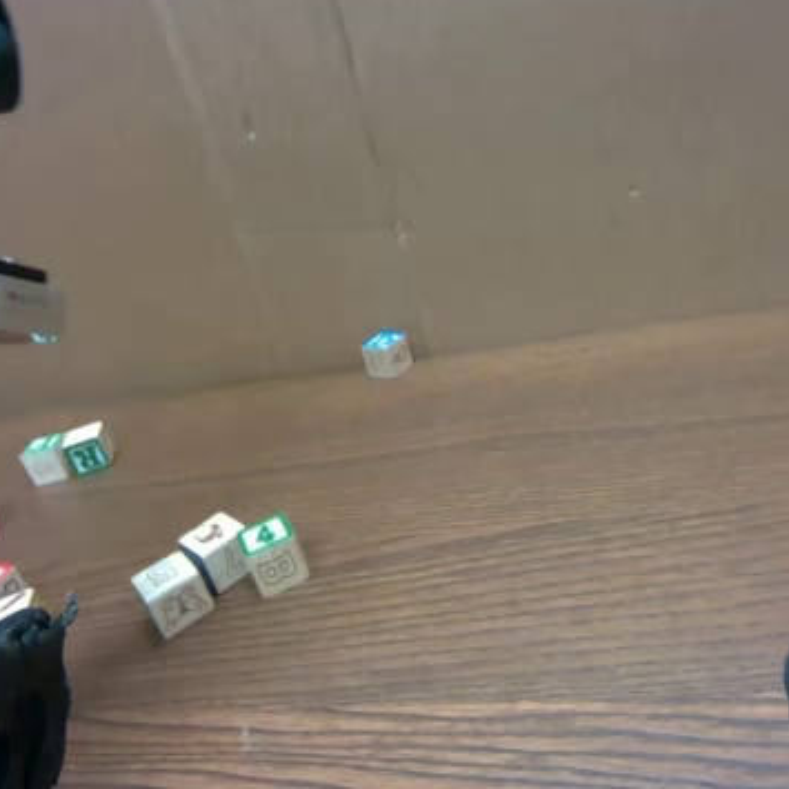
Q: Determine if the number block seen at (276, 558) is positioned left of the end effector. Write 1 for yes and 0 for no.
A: 1
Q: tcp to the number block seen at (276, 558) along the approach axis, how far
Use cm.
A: 25.1
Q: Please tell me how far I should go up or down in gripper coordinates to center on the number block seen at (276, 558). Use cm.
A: down: 18.1
